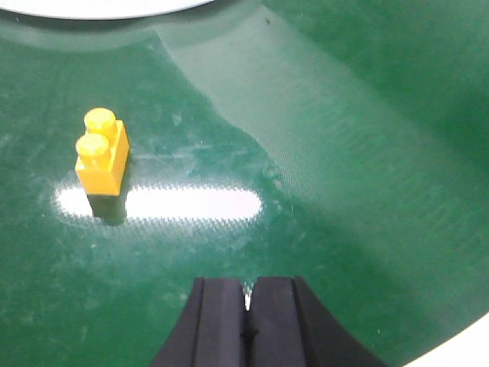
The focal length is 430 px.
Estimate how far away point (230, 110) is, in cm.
47.1
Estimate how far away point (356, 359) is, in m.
0.081
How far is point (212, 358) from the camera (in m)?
0.083
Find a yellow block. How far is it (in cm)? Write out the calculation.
Position in the image: (103, 148)
Edge pixels: (102, 108), (102, 194)
Apparent size = 194 - 108 = 86 px
Actual size ≈ 7.7 cm
Depth = focal length * actual size / apparent size = 430 * 7.7 / 86 = 38.5 cm
